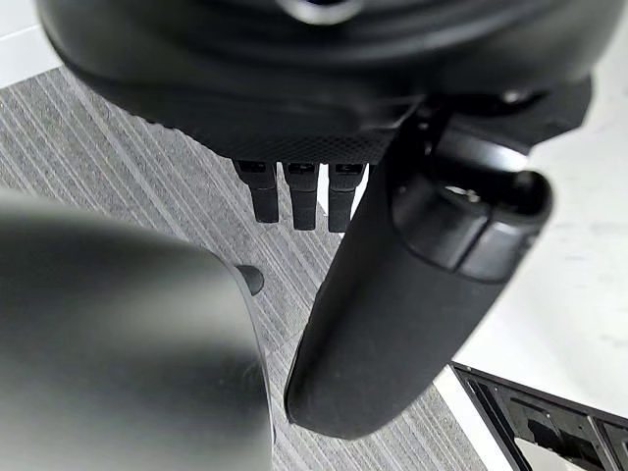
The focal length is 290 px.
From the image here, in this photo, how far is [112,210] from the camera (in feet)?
1.696

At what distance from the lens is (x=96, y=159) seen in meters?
0.515

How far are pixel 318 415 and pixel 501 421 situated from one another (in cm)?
63.5

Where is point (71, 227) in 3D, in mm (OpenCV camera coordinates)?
(-57, -5, 64)

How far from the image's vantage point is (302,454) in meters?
0.574

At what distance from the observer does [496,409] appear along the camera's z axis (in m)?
0.531

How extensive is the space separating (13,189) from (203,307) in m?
0.654

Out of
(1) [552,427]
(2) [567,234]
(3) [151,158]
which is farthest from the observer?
(3) [151,158]

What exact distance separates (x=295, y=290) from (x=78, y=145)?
0.468m

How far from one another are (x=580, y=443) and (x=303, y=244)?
0.536 metres

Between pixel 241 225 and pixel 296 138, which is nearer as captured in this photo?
pixel 296 138

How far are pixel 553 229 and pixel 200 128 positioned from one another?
0.306 metres

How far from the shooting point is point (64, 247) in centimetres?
5.6

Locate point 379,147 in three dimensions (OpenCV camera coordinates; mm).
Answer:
(13, -26, 74)

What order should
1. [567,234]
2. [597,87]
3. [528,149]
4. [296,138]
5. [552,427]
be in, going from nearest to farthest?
[528,149] < [296,138] < [597,87] < [567,234] < [552,427]

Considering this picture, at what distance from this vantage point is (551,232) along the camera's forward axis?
0.268 metres

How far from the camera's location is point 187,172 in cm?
55.9

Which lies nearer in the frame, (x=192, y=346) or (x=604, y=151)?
(x=192, y=346)

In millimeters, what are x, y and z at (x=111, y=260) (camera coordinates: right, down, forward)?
(-45, 2, 60)

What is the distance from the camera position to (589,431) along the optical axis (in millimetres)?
374

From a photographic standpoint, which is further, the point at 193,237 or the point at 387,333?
the point at 193,237

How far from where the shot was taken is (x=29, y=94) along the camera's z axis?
0.489 meters

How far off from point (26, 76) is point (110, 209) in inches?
10.00
